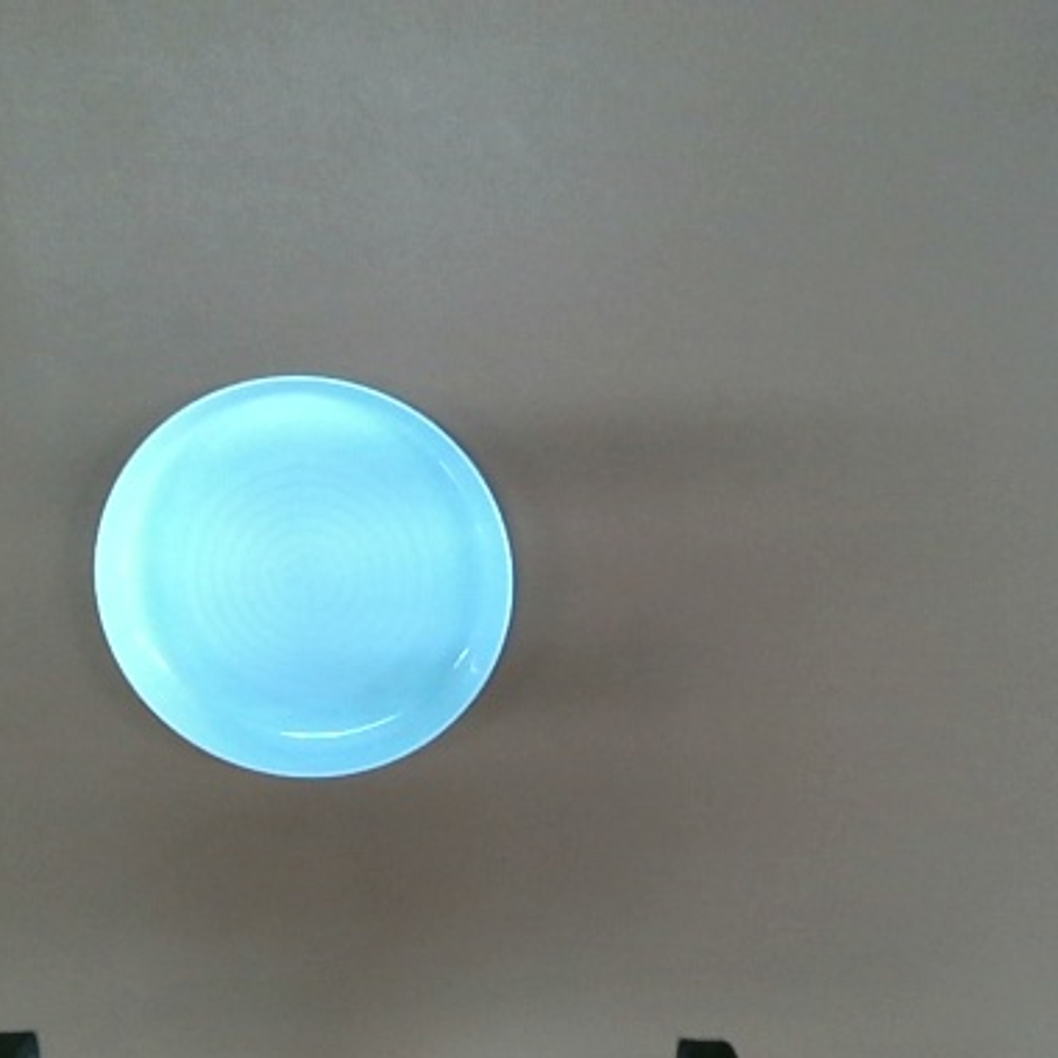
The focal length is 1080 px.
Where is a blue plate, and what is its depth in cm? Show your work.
Location: (302, 549)
Opposite edges: (96, 576), (510, 576)
Apparent size = 510 - 96 = 414 px
Actual size: about 18.3 cm
Distance = focal length * actual size / apparent size = 1080 * 18.3 / 414 = 47.7 cm
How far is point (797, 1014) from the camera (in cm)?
58.9
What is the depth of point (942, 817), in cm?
54.7
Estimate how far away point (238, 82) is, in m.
0.421
